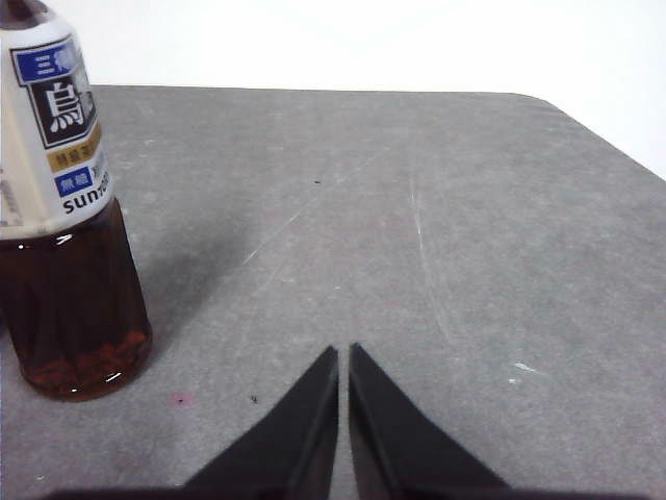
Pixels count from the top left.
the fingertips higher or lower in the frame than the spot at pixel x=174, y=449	higher
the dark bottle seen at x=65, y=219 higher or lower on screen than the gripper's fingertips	higher
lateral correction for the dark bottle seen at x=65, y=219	left
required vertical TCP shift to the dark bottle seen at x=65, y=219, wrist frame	up: 2.0 centimeters
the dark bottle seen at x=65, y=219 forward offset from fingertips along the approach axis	6.0 centimeters
